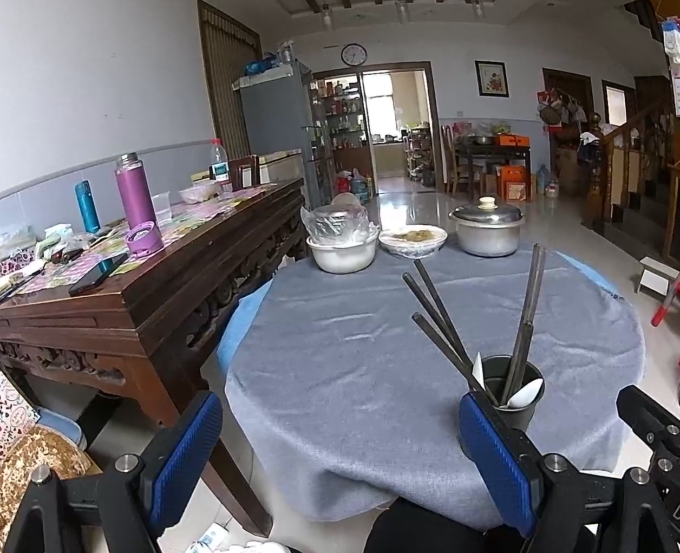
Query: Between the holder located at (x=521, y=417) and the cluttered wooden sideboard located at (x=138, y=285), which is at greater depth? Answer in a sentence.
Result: Measured from the camera, the farther of the holder located at (x=521, y=417) and the cluttered wooden sideboard located at (x=138, y=285) is the cluttered wooden sideboard.
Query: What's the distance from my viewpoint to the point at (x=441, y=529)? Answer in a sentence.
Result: From the lens, the point at (x=441, y=529) is about 28.7 centimeters away.
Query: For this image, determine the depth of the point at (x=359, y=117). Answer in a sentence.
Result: From where the picture was taken, the point at (x=359, y=117) is about 456.0 centimeters away.
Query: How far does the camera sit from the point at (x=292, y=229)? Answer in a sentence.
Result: The camera sees the point at (x=292, y=229) at a depth of 117.5 centimeters.
